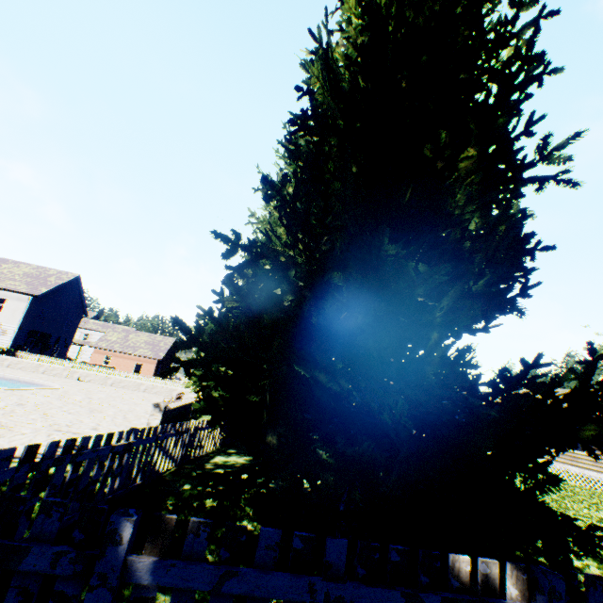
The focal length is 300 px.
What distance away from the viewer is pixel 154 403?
33.9ft

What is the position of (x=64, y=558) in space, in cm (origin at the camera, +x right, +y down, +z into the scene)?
(-123, 134, 157)

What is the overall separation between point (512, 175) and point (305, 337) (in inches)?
120

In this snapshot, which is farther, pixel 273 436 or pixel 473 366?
pixel 273 436

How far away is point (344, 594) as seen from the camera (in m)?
1.74

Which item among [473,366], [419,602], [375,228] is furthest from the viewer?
[375,228]

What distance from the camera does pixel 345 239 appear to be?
3.13 m

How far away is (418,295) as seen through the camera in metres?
3.39

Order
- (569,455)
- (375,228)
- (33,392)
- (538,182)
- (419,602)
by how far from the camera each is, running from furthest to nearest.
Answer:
(569,455) > (33,392) > (375,228) > (538,182) > (419,602)

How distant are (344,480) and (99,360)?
191 feet

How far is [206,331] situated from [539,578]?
3713mm

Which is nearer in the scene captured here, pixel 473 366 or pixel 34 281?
pixel 473 366

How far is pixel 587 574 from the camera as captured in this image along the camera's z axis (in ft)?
6.72

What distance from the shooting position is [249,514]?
538cm

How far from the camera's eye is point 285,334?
3.04m

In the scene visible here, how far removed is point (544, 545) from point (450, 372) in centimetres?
115

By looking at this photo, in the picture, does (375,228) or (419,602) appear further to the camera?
(375,228)

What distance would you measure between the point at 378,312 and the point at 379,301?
651 mm

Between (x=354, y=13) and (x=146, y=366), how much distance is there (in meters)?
54.9

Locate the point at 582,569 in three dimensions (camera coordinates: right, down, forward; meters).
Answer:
(5.41, 5.15, 5.80)

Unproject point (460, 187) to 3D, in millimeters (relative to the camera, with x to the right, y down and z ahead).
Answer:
(2011, -1450, 3818)

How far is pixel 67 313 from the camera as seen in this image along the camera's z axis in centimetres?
3831

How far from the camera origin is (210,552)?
403 cm
